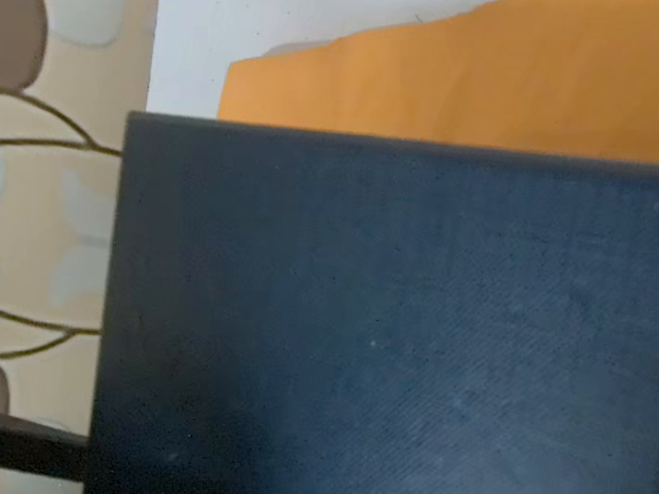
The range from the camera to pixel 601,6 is 17.3 centimeters.
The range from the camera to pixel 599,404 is 7.4 centimeters.
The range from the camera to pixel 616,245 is 7.4 centimeters.
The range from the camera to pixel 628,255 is 7.3 centimeters.
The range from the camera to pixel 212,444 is 13.5 centimeters.
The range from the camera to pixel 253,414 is 12.6 centimeters.
